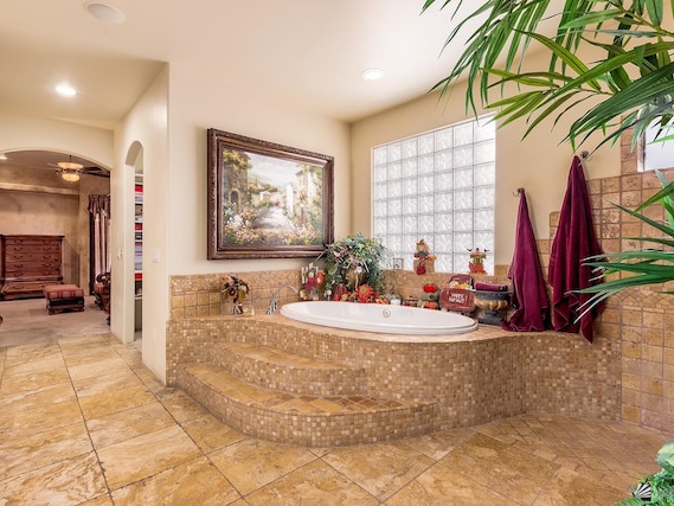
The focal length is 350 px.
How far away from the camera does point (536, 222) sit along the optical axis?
282 centimetres

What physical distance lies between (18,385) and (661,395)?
15.5 feet

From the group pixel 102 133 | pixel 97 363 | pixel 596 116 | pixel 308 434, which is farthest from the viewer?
pixel 102 133

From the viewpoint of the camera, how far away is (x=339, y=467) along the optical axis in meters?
1.88

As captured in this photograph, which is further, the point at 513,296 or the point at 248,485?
the point at 513,296

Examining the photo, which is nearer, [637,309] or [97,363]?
[637,309]

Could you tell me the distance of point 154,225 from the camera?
313 cm

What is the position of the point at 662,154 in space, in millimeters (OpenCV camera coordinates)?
(2086, -631, 2324)

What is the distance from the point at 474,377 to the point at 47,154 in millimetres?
7948

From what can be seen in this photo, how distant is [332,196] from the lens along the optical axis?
13.2 ft

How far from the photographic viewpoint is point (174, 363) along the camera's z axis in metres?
2.92

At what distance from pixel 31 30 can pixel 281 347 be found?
2.87m

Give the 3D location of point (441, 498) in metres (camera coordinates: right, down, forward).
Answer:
(0.48, 1.14, 1.66)

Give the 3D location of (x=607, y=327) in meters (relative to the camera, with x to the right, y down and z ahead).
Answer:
(1.84, 0.51, 2.47)

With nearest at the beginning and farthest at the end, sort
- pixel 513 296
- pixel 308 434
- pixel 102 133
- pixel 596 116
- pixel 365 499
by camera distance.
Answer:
1. pixel 596 116
2. pixel 365 499
3. pixel 308 434
4. pixel 513 296
5. pixel 102 133

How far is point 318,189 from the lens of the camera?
391 centimetres

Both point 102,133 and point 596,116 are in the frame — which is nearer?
point 596,116

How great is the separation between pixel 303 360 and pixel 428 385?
2.86ft

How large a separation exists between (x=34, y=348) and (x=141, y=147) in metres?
2.57

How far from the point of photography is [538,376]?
8.29 ft

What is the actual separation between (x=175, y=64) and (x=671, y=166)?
11.9ft

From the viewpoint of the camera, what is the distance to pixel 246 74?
309 cm

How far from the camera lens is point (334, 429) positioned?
2.08 m
